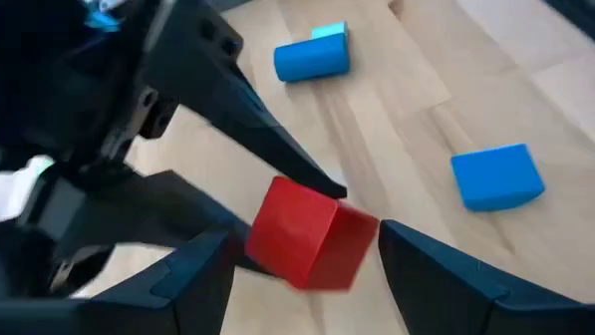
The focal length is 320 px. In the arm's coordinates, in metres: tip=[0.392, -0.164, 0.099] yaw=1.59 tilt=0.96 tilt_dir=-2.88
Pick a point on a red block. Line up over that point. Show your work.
Red block: at (308, 239)
Going straight down, the gripper lands at: (308, 239)
Error right in the image ≈ 0.004 m
Error up in the image ≈ -0.006 m
Image right, in the arm's axes = (cos(yaw), sin(yaw)) = (cos(1.59), sin(1.59)) = (-0.019, 1.000)
Image up, in the arm's axes = (-sin(yaw), cos(yaw)) = (-1.000, -0.019)
Move = error right × image right + error up × image up = 0.004 × (-0.019, 1.000) + (-0.006) × (-1.000, -0.019) = (0.006, 0.004) m
Target = tip + move = (0.392, -0.164) + (0.006, 0.004) = (0.398, -0.160) m
Length of the move = √(0.006² + 0.004²) = 0.007 m
Already lined up (within 0.02 m)? 0.007 < 0.02, so yes
